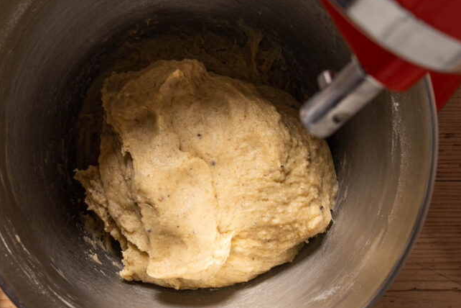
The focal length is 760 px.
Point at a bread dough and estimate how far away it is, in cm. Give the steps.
Location: (206, 177)
Endpoints: (102, 137), (329, 221)
Size in the image = sqrt((329 - 102)^2 + (221 - 137)^2) = 242 px
Actual size ≈ 13.7 cm
Depth = focal length * actual size / size in the image = 760 * 13.7 / 242 = 43.0 cm
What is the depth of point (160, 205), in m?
0.425
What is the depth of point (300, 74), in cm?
44.9
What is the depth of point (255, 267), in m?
0.429
